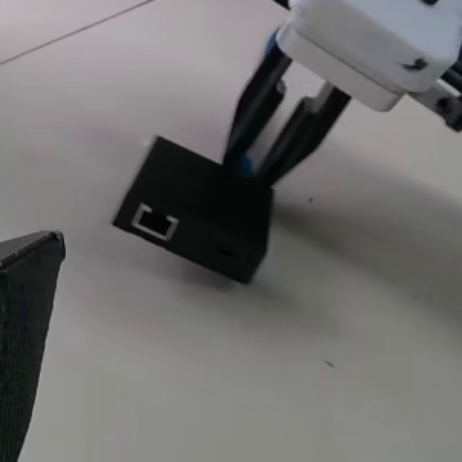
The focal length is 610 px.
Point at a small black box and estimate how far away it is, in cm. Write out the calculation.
Pixel: (193, 208)
Endpoints: (135, 180), (266, 239)
Apparent size = √((266 - 135)² + (239 - 180)²) = 144 px
Actual size ≈ 4.8 cm
Depth = focal length · actual size / apparent size = 610 · 4.8 / 144 = 20.3 cm
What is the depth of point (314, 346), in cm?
19.7
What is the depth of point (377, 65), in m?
0.16
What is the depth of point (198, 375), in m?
0.18
